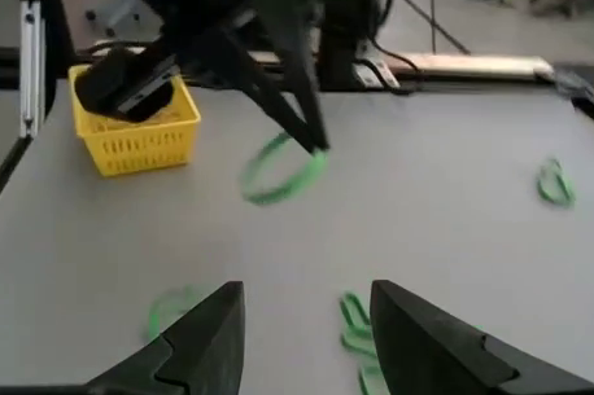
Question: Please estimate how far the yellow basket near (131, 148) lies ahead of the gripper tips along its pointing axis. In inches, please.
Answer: The yellow basket is 12.1 inches ahead.

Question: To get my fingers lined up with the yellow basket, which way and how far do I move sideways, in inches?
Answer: Around 5.6 inches to the left.

